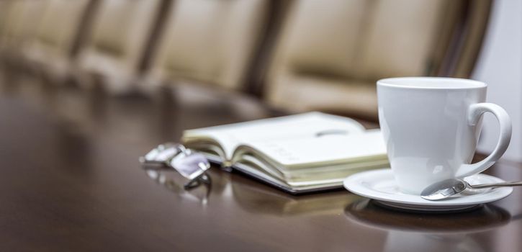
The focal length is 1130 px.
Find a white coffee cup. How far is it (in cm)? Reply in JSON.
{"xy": [435, 129], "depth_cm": 102.5}
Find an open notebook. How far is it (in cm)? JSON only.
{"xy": [294, 150], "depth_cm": 117.6}
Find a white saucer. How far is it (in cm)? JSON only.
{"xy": [401, 200], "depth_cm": 100.8}
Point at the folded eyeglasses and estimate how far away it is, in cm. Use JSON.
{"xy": [179, 163], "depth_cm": 116.8}
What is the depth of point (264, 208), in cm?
104.9
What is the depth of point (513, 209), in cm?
103.6
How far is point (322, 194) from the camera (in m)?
1.097
